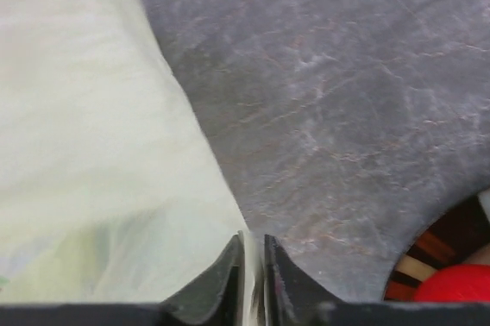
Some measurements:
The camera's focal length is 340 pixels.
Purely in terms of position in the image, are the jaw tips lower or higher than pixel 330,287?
In the image, the jaw tips appear higher than pixel 330,287.
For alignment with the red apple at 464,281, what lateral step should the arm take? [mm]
Estimate: 107 millimetres to the right.
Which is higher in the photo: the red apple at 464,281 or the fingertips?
The fingertips are higher in the photo.
